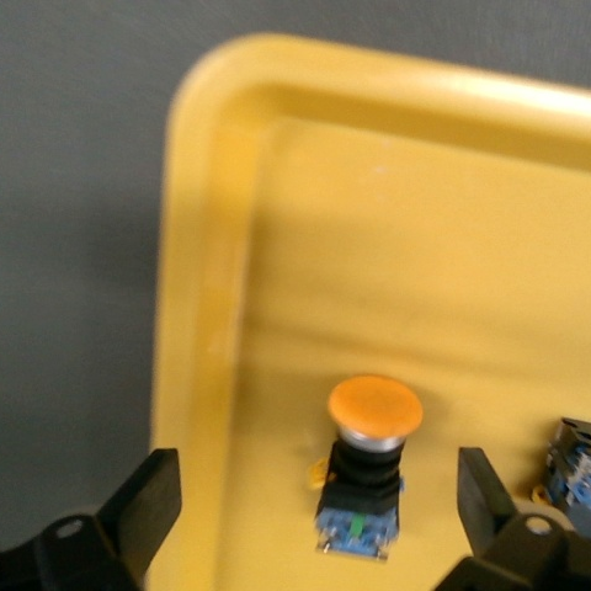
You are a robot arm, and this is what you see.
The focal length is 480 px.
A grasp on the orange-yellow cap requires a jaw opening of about 38 millimeters.
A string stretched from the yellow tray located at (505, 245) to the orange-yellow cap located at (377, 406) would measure 83 millimeters.
